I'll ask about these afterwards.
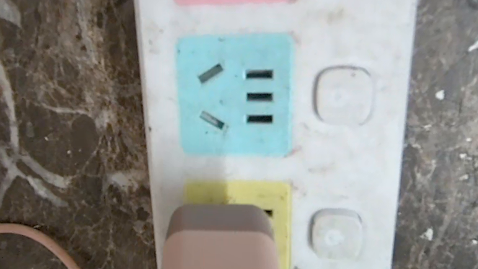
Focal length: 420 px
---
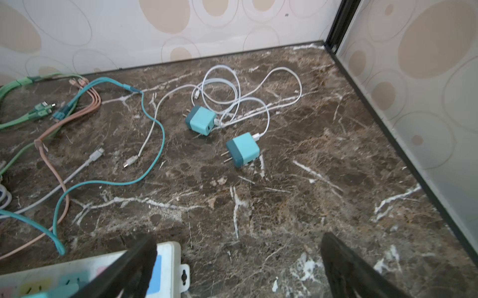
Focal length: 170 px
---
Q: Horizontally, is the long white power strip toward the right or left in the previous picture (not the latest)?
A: right
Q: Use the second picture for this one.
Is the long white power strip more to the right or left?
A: left
